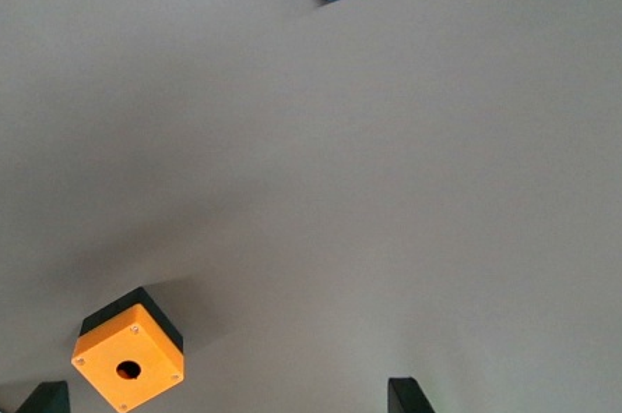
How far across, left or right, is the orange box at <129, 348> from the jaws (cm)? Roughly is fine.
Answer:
11 cm left, approximately.
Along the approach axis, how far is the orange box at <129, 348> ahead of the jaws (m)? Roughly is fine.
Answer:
It's 0.30 m.
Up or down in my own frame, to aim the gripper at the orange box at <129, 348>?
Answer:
Shift down.
